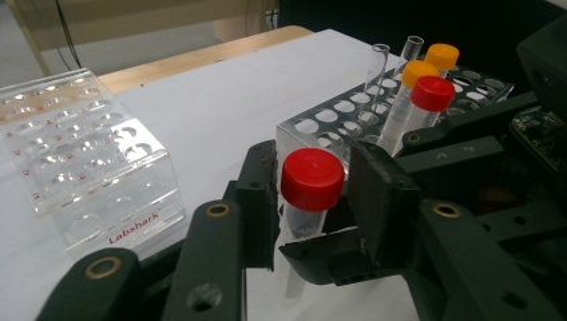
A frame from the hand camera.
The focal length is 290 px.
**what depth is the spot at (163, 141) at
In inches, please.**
roughly 12.3 inches

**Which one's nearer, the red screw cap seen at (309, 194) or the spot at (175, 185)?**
the red screw cap seen at (309, 194)

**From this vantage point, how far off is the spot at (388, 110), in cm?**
roughly 24.9 centimetres

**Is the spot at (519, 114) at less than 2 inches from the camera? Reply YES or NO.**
NO

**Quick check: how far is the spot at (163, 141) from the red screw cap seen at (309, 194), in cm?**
roughly 26.7 centimetres

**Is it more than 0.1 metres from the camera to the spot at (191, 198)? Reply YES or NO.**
YES

